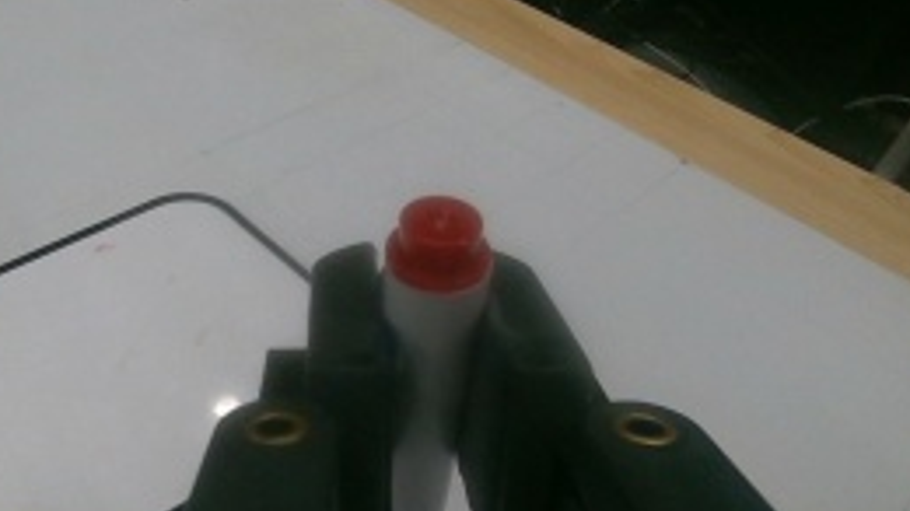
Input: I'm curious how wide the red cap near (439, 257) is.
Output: 1.1 centimeters
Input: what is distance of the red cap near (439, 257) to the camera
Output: 8.3 centimeters
